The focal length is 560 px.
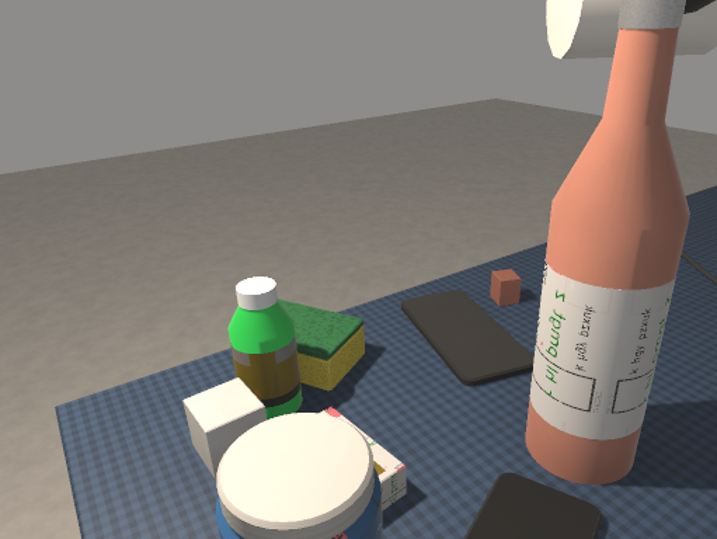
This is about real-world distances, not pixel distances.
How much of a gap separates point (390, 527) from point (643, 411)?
181 millimetres

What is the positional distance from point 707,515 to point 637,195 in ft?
0.709

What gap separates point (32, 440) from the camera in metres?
1.549

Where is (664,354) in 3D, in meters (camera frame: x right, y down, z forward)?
(0.282, 0.078, 0.512)

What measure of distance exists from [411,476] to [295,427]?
0.508ft

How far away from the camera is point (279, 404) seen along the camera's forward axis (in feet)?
1.472

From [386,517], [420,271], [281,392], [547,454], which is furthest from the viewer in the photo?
[420,271]

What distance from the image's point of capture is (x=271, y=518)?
0.225 meters

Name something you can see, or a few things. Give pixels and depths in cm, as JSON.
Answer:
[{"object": "phone", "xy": [467, 337], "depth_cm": 53.7}, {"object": "bottle", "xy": [612, 261], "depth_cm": 31.0}, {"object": "cube", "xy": [222, 418], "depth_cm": 39.2}, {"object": "block", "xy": [505, 287], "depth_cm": 59.5}]

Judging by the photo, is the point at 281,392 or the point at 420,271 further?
the point at 420,271

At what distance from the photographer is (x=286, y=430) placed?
27.2 centimetres

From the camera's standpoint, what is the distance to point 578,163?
1.064 feet

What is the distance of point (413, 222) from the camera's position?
2.922 meters

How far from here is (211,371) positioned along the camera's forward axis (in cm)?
52.1

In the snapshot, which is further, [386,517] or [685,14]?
[685,14]

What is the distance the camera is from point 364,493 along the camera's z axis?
239mm

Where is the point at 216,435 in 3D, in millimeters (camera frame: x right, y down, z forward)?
(-97, 114, 387)

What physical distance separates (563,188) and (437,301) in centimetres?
28.7
